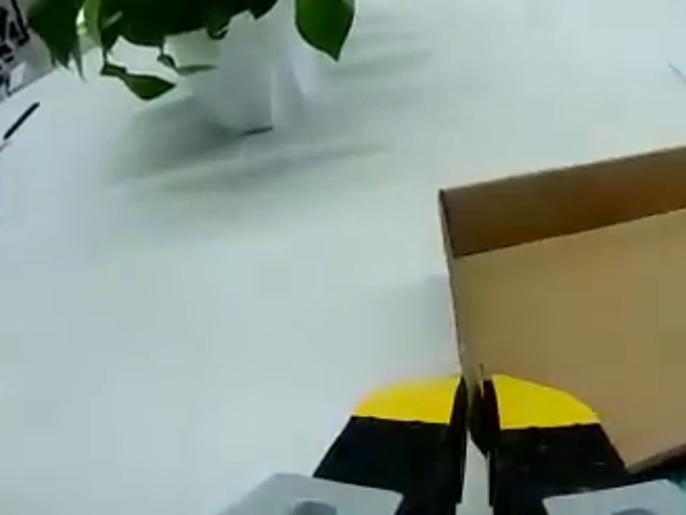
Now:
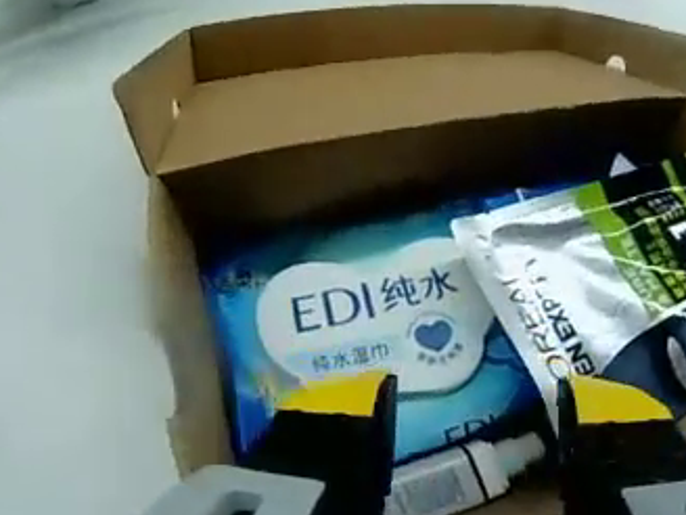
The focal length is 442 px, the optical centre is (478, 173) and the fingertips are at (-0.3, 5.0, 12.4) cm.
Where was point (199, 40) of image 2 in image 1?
[454, 206]
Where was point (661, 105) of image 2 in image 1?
out of view
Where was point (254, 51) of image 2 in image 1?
[519, 217]
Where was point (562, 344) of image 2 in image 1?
out of view
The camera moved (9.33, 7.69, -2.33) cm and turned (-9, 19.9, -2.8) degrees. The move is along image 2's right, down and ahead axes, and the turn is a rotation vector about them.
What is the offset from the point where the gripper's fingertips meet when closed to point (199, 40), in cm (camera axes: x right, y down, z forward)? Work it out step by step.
Same point in image 1: (454, 206)
Lens distortion: too large to triangulate
Depth ≈ 24.2 cm
Right of the camera ≈ -18.6 cm
Down from the camera ≈ -8.8 cm
From the fingertips = (right, down, depth) − fingertips = (-18.6, -8.8, 24.2) − (-0.3, 5.0, 12.4) = (-18.3, -13.8, 11.8) cm
Between the fingers? no
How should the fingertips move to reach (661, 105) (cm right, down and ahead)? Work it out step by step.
Same point in image 1: out of view, so can't triangulate
Depth ≈ 24.7 cm
Right of the camera ≈ 11.0 cm
Down from the camera ≈ -4.1 cm
From the fingertips = (right, down, depth) − fingertips = (11.0, -4.1, 24.7) − (-0.3, 5.0, 12.4) = (11.3, -9.1, 12.3) cm
Between the fingers? no
